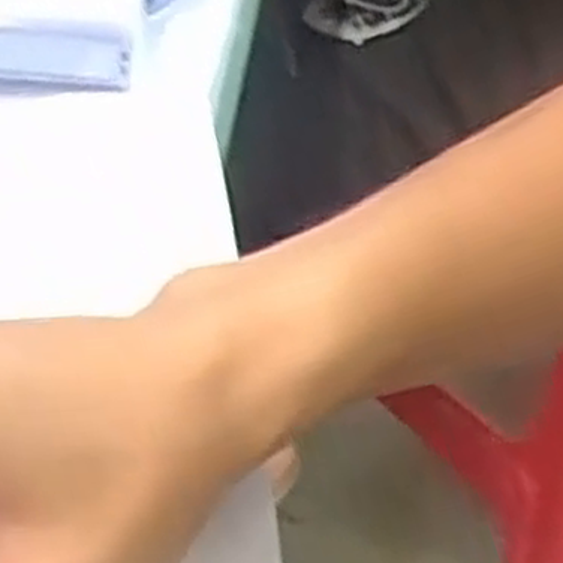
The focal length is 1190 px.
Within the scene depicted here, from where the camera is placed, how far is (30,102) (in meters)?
0.380

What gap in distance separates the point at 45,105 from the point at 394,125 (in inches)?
15.17

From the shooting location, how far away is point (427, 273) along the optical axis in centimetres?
28.3

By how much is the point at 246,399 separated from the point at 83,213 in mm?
200

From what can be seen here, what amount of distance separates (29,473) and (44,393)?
1.6 centimetres

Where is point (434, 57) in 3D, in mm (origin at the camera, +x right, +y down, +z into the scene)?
(88, -129, 712)

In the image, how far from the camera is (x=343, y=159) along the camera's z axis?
73.8cm

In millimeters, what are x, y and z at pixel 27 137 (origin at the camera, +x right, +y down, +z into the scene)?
(-84, -48, 393)

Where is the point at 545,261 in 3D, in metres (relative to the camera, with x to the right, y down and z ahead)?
(0.064, -0.005, 0.300)

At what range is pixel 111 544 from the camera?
0.219 m

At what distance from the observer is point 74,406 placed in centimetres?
22.1

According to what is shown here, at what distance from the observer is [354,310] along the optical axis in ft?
0.871

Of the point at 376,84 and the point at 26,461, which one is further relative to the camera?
the point at 376,84

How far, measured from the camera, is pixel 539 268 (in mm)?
299

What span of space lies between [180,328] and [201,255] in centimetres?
20.2

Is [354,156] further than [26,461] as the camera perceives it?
Yes

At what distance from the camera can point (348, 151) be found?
73.5cm

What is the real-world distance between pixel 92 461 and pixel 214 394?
0.108 ft

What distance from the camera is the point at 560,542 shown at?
1.031m

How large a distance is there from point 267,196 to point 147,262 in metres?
0.290
